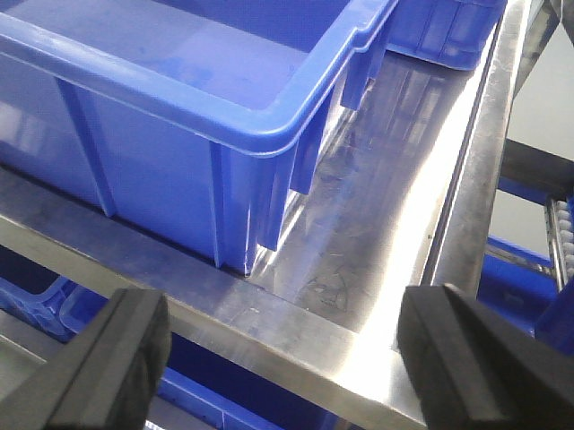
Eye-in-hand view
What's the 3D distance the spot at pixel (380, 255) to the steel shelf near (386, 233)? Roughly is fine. ~25mm
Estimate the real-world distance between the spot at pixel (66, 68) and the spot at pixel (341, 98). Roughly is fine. ~291mm
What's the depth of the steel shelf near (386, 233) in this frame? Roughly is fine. ~388mm
